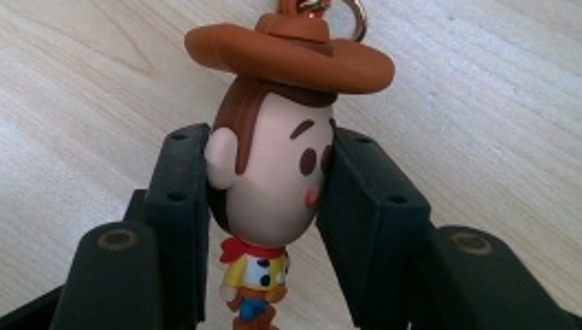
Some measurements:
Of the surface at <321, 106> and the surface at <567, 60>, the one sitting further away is the surface at <567, 60>.
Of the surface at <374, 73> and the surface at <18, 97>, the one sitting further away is the surface at <18, 97>.
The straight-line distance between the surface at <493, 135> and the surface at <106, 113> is 0.133m.
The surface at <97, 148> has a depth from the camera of 0.157m.
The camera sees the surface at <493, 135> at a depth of 0.174m.
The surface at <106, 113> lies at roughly 0.157m from the camera.
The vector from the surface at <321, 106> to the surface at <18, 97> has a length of 0.116m.
